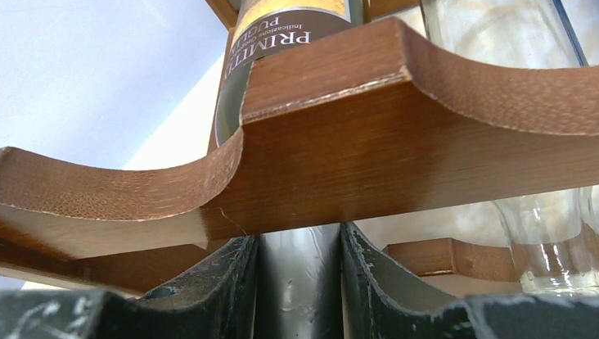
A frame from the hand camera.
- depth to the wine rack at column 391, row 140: 5.6 centimeters
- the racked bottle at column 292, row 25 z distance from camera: 12.0 centimeters
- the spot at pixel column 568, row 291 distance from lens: 11.5 centimeters
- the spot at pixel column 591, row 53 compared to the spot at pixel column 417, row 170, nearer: The spot at pixel column 417, row 170
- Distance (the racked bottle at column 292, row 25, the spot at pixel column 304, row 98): 7.8 centimeters
